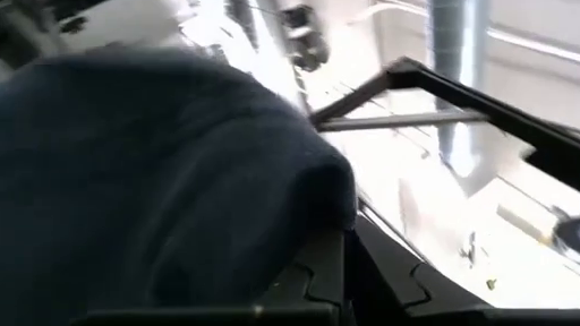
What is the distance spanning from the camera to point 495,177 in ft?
8.320

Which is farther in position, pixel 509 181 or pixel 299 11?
pixel 299 11

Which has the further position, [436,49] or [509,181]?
[509,181]

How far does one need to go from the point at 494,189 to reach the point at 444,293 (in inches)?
116.58

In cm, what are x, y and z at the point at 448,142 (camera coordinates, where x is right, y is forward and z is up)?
(100.6, 228.1, 13.3)

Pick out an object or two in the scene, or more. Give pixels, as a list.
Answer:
- blue cloth (136, 182)

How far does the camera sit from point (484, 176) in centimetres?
250.9

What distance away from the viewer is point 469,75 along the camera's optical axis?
1925 mm

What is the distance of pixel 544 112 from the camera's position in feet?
6.884

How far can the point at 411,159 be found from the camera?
364.4cm

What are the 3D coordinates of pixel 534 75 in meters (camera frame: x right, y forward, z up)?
(1.408, 2.031, 0.506)

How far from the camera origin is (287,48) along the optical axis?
173.07 inches

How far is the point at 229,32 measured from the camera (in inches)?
193.13

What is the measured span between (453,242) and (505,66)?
2.151 meters

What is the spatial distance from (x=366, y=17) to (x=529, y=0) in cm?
143.7

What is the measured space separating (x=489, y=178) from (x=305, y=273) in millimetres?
2838

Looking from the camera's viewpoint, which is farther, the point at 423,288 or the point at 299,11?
the point at 299,11

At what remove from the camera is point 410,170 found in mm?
3769
